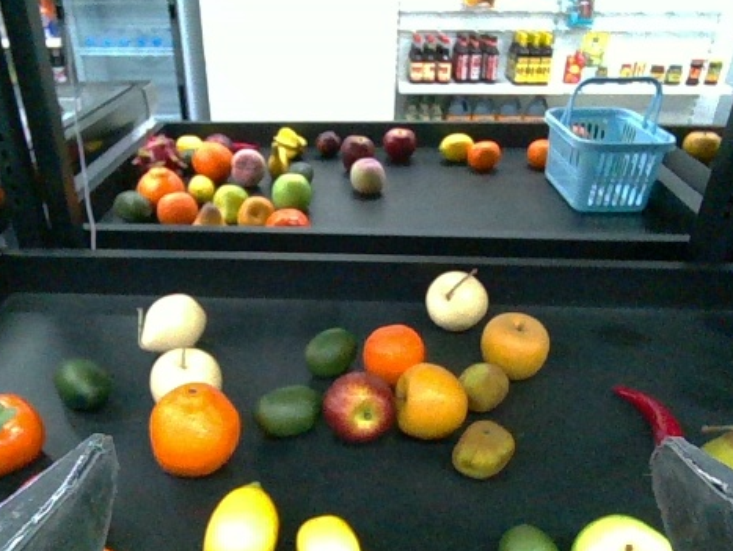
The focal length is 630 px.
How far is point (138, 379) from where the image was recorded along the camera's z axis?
788 millimetres

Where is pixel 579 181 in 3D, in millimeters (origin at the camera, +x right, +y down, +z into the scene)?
(462, -202, 1404)

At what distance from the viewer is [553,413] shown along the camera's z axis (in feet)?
2.469

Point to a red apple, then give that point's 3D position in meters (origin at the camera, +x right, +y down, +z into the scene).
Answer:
(360, 404), at (-0.007, 0.140, 0.670)

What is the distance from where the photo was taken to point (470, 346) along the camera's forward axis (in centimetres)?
88.3

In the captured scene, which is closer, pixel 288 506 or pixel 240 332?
pixel 288 506

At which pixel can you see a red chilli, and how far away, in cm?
(650, 412), 73.4 cm

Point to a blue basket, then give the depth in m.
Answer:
(608, 154), 1.377 m

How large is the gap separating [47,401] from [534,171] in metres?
1.347

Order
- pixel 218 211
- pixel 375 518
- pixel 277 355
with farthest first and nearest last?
pixel 218 211, pixel 277 355, pixel 375 518

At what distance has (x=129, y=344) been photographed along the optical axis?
2.815 ft

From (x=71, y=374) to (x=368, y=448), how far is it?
36.4 cm

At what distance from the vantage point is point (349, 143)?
166.7 centimetres

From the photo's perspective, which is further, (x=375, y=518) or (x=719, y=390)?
(x=719, y=390)

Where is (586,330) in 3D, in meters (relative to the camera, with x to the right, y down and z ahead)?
(0.317, 0.081, 0.920)

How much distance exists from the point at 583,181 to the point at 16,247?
44.54 inches

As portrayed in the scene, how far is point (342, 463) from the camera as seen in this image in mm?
664

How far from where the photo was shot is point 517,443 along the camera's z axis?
0.702m

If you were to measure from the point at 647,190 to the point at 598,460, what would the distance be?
0.910m

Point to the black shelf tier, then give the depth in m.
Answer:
(438, 540), 0.579 m

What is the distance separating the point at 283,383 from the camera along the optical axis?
0.791m
